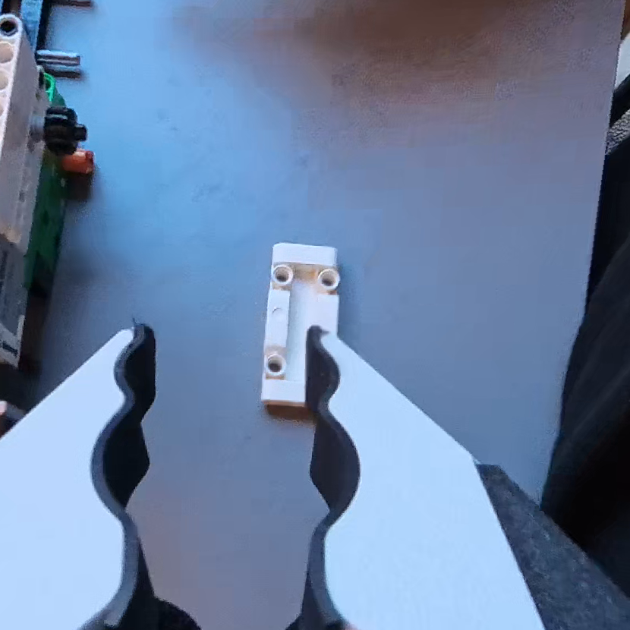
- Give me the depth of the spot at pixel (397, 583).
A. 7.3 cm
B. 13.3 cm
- A.
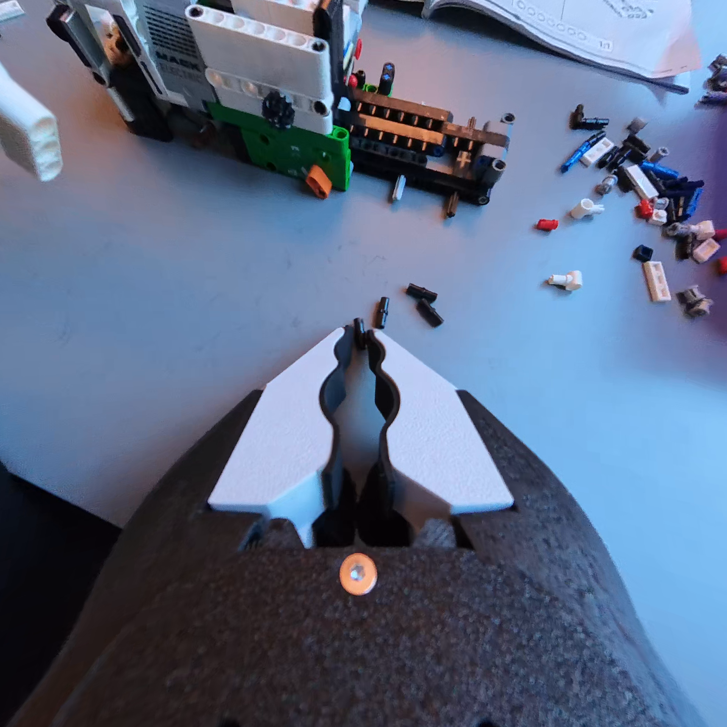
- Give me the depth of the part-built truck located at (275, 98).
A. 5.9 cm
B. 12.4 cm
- B.
